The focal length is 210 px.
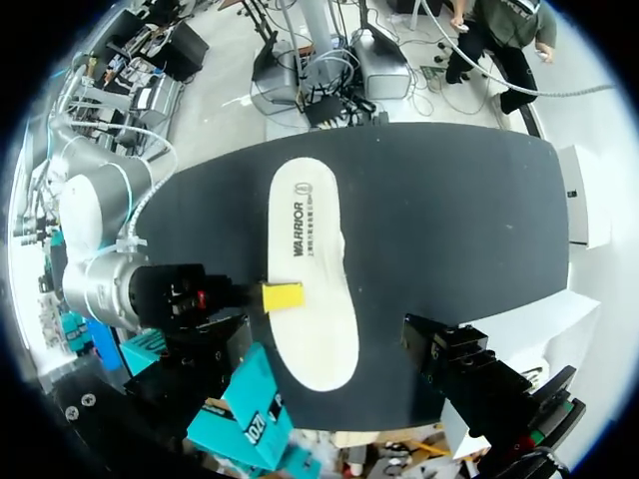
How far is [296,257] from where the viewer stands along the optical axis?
195 mm

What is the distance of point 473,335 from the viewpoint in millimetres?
63

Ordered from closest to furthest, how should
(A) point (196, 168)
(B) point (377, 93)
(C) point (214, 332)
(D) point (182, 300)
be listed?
1. (C) point (214, 332)
2. (D) point (182, 300)
3. (A) point (196, 168)
4. (B) point (377, 93)

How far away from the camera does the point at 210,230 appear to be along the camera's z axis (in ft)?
1.278

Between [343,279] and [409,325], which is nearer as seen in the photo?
[409,325]

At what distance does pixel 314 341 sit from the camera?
0.194m

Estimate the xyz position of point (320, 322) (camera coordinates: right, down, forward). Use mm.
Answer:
(-4, 75, 195)

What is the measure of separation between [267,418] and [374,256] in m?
0.389

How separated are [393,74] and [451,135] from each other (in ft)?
2.304

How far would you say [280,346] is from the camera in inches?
7.58

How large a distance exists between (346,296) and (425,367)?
126 mm

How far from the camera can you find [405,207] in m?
0.325

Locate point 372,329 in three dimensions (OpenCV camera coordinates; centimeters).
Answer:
(8.5, 15.0, 34.8)

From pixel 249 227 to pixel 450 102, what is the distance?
4.499 ft

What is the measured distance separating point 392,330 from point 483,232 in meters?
0.245

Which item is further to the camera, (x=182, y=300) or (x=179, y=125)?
(x=179, y=125)

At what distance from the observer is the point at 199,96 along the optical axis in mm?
1202

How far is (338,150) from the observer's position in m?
0.336

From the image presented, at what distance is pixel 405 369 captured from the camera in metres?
0.342

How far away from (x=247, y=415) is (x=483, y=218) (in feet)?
1.788

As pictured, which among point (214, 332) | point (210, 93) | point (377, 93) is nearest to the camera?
point (214, 332)

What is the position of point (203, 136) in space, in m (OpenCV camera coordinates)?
(-0.888, -0.794, 1.199)

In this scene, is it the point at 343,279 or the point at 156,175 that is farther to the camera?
the point at 156,175
